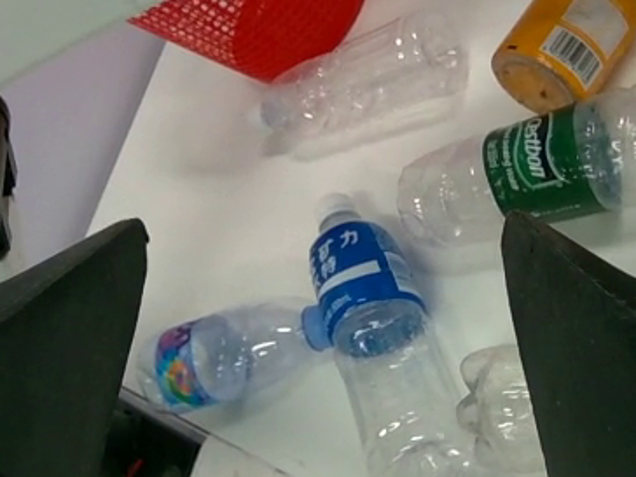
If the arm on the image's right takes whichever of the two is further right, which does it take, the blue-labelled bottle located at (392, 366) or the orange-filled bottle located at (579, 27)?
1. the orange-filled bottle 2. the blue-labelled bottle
1
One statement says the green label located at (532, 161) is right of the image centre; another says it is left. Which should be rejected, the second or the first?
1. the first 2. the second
2
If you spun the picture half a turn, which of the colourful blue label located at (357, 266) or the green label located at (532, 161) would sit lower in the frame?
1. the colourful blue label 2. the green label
2
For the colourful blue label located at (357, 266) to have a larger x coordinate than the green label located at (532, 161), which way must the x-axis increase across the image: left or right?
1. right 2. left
2
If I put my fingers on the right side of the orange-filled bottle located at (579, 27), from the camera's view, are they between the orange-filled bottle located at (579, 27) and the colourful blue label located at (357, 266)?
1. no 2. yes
1
